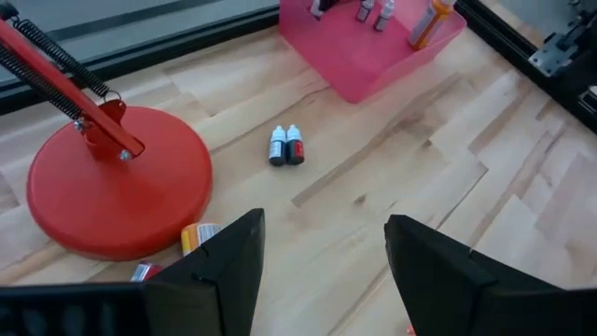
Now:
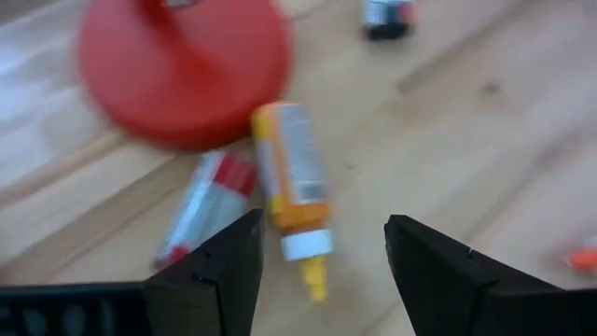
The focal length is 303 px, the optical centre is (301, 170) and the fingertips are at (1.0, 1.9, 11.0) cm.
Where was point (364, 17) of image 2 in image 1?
[268, 153]
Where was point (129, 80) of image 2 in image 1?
[74, 208]
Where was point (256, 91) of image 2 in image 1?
[187, 211]
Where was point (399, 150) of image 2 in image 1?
[294, 251]
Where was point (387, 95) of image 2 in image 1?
[285, 209]
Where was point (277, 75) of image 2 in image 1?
[202, 198]
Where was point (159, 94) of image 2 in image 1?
[100, 218]
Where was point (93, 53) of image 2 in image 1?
[44, 186]
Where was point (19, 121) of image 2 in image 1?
out of view
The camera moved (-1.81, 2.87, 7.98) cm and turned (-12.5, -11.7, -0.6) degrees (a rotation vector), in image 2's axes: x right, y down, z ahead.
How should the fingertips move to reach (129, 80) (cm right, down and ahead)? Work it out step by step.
Match in image 1: (74, 208)
Lens distortion: small
With the camera's turn undone = (74, 208) rotated by (12.5, 11.7, 0.6) degrees = (159, 139)
Disparity in y = 139 - 80 = 59 px
Pixels from centre = 139 - 170 = -31 px
Depth = (focal length · move down - pixels from centre · move ahead) / disparity = (303 · 2.87 - (-31) · 7.98) / 59 = (869.61 - (-247.38)) / 59 = 1116.99 / 59 = 18.9 cm
Right of the camera = (x - centre x) · depth / focal length = (129 - 301) · 18.9 / 303 = -10.7 cm
Down from the camera = (y - centre y) · depth / focal length = (80 - 170) · 18.9 / 303 = -5.6 cm
Offset = (right, down, depth) - fingertips = (-10.7, -5.6, 18.9) - (1.0, 1.9, 11.0) = (-11.7, -7.5, 7.9) cm
Is that point where the fingertips would close? no
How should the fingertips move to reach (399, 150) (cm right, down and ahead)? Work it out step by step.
Match in image 1: (294, 251)
Lens distortion: small
With the camera's turn undone = (294, 251) rotated by (12.5, 11.7, 0.6) degrees = (355, 184)
Disparity in x = 355 - 399 = -44 px
Pixels from centre = 355 - 301 = 54 px
Depth = (focal length · move right - pixels from centre · move ahead) / disparity = (303 · (-1.81) - 54 · 7.98) / (-44) = (-548.43 - 430.92) / (-44) = -979.35 / (-44) = 22.3 cm
Right of the camera = (x - centre x) · depth / focal length = (399 - 301) · 22.3 / 303 = 7.2 cm
Down from the camera = (y - centre y) · depth / focal length = (150 - 170) · 22.3 / 303 = -1.5 cm
Offset = (right, down, depth) - fingertips = (7.2, -1.5, 22.3) - (1.0, 1.9, 11.0) = (6.2, -3.4, 11.3) cm
Is that point where the fingertips would close? no
